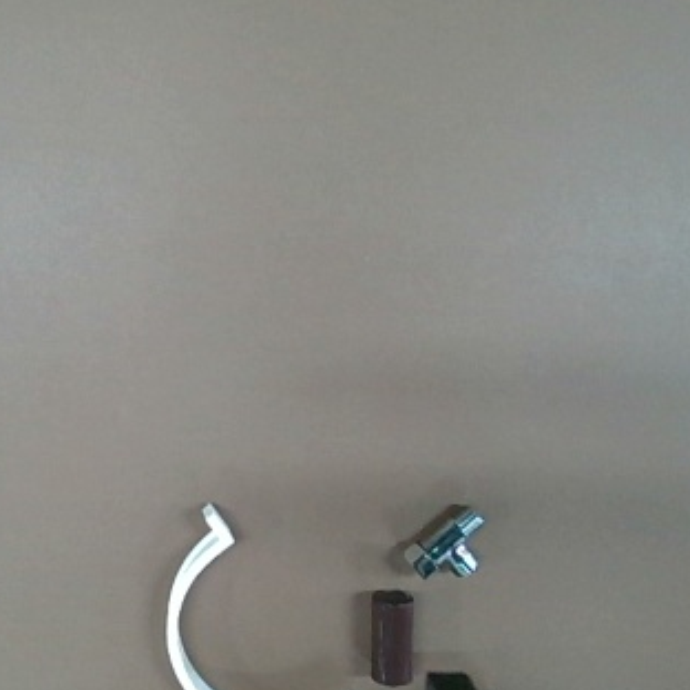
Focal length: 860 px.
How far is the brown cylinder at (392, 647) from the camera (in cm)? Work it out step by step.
True span ~ 6.6 cm
Endpoints: (392, 591), (392, 684)
Span in the image = 684 - 591 = 93 px
Depth = focal length * true span / span in the image = 860 * 6.6 / 93 = 61.0 cm
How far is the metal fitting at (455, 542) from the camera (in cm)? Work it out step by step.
True span ~ 5.8 cm
Endpoints: (422, 577), (481, 517)
Span in the image = sqrt((481 - 422)**2 + (577 - 517)**2) = 84 px
Depth = focal length * true span / span in the image = 860 * 5.8 / 84 = 59.4 cm
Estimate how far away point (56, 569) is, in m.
0.607
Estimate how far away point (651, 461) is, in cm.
61.1
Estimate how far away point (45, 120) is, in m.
0.568
